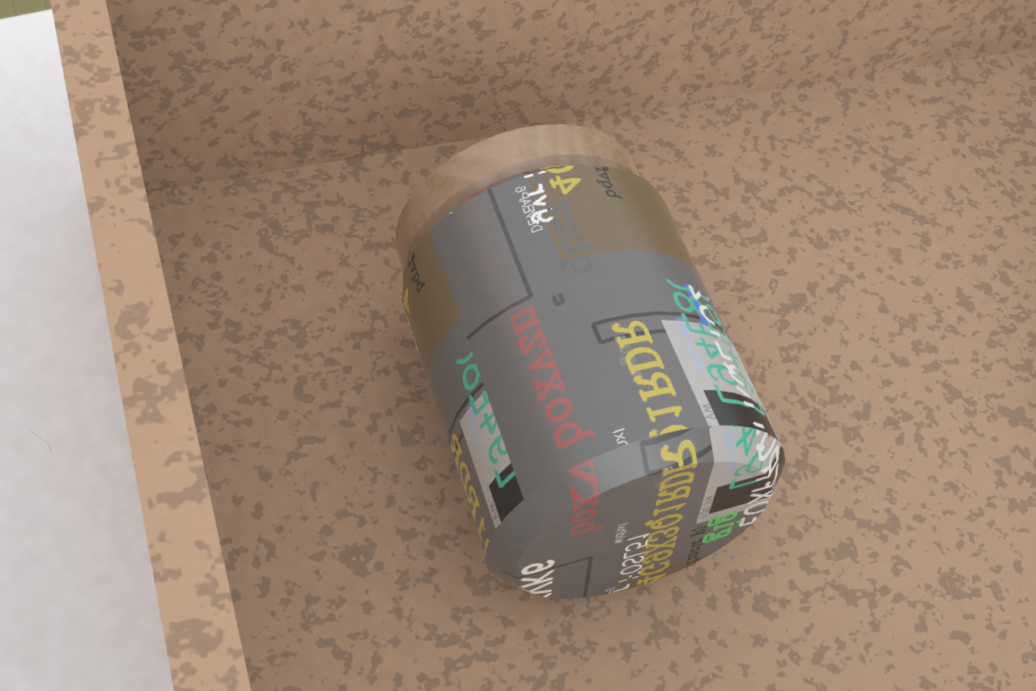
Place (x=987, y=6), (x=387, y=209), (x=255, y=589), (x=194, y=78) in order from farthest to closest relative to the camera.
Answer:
(x=987, y=6) > (x=387, y=209) > (x=194, y=78) > (x=255, y=589)

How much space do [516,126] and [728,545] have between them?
0.165 meters

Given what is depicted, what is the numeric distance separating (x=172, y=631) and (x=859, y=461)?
0.235 metres

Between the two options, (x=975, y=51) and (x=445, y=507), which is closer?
(x=445, y=507)

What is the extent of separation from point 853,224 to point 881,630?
146 mm

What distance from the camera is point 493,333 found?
32.5cm

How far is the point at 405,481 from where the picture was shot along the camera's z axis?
0.377m

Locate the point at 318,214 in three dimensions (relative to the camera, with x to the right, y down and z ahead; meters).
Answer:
(-0.064, -0.042, 0.428)

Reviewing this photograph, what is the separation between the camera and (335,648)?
347mm

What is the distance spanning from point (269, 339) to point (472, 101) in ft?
0.348

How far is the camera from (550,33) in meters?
0.424

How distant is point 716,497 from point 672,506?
0.48 inches

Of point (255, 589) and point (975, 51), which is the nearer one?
point (255, 589)

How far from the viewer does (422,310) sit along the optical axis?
0.349 m

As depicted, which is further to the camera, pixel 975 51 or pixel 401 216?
pixel 975 51

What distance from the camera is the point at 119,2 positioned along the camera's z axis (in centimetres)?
36.3

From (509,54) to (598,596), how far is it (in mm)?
175

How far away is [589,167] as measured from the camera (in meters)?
0.346

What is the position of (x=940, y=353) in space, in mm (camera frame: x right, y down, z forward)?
(134, 3, 422)

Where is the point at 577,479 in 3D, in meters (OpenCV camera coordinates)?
(0.013, 0.030, 0.302)

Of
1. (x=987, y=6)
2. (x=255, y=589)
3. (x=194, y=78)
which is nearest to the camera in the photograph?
(x=255, y=589)

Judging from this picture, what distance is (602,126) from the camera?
463 mm

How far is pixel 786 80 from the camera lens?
0.480 metres
